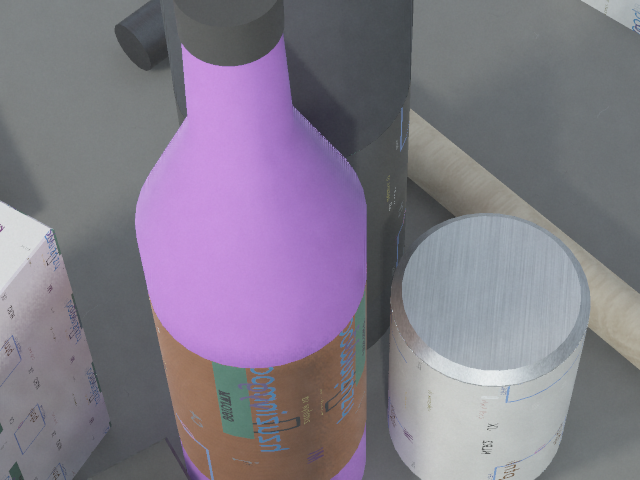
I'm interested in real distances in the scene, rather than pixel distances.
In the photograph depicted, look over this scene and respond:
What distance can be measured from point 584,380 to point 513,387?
12.5 centimetres

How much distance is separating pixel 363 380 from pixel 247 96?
0.186 metres

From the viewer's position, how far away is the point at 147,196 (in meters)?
0.542

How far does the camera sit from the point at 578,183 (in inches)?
30.65

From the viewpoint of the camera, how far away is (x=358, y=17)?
21.22 inches

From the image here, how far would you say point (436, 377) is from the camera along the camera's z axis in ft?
2.018

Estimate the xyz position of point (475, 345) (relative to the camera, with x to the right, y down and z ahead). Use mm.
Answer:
(56, 38, 611)

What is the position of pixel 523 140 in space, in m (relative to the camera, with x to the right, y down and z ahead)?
(0.096, -0.047, 0.792)

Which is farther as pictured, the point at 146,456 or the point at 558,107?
the point at 558,107

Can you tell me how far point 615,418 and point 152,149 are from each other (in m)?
0.249

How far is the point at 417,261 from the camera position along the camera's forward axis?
0.630 meters

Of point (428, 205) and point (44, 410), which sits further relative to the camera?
point (428, 205)

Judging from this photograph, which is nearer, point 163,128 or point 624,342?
point 624,342

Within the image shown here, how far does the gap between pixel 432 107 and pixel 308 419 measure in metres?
0.243

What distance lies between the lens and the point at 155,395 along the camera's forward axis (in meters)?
0.726

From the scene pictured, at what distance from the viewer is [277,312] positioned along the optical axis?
0.533 m

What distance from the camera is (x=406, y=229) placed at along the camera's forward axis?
30.22 inches

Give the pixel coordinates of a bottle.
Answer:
[256,263]
